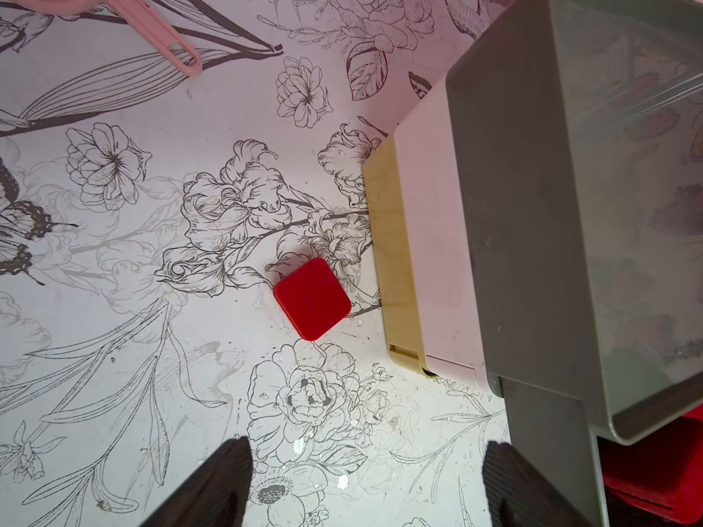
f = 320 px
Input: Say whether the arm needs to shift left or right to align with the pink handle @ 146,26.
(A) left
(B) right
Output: A
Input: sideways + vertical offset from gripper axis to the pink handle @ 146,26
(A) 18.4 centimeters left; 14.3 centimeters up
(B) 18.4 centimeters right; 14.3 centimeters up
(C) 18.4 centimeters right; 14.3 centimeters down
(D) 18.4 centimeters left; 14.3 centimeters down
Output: A
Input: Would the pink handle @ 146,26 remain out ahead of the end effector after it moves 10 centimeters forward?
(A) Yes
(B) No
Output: A
